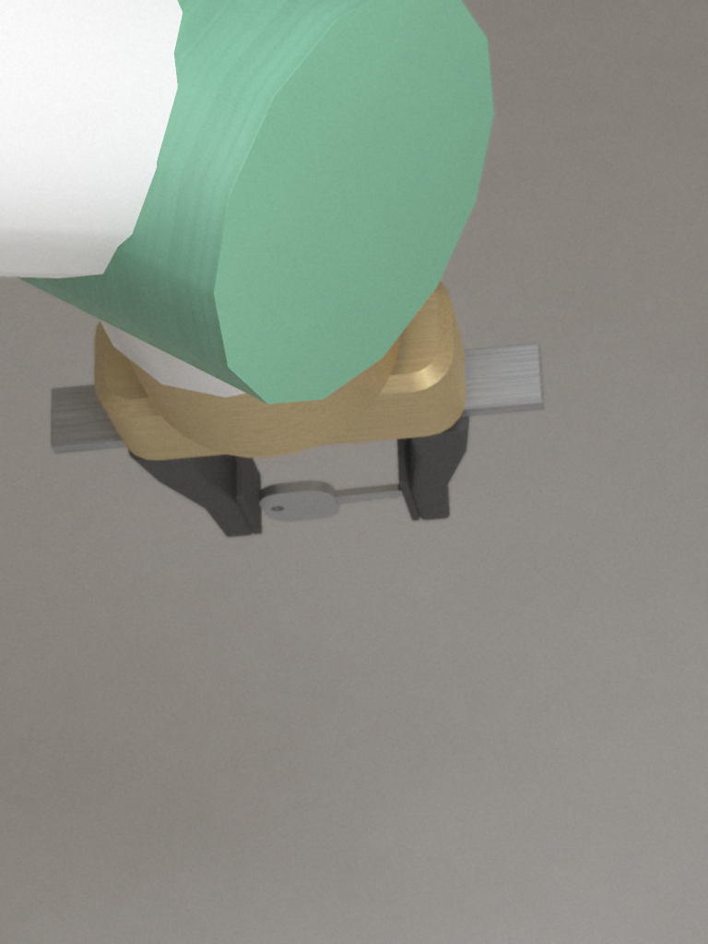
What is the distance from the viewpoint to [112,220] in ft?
1.877

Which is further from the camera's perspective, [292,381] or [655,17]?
[655,17]

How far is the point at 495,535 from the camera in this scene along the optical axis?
1.416 m

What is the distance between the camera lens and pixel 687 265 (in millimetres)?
1624

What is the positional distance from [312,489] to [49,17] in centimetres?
29.6

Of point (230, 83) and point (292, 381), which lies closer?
point (230, 83)

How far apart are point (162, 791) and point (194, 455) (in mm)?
525

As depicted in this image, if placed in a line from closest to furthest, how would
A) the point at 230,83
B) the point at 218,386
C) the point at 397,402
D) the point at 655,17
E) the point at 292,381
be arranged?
the point at 230,83, the point at 292,381, the point at 218,386, the point at 397,402, the point at 655,17

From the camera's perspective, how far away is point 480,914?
1.205 metres

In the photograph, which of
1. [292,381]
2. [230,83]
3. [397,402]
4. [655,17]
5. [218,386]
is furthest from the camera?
[655,17]

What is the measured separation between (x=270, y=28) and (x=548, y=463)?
35.79 inches

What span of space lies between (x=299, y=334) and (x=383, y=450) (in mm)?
867

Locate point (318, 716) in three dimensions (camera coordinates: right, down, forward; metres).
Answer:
(-0.016, 0.113, 1.302)

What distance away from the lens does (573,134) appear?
1.740 meters

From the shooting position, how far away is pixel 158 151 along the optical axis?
570mm

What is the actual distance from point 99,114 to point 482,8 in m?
1.341

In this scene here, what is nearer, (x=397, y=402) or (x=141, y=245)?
(x=141, y=245)

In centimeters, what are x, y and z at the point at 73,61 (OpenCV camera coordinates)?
(-5.4, -8.0, 54.7)

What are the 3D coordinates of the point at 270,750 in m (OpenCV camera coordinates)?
(-0.038, 0.126, 1.282)

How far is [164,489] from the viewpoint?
143.5 centimetres

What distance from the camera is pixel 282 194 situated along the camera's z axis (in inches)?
22.67

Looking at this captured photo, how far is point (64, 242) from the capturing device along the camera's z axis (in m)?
0.570
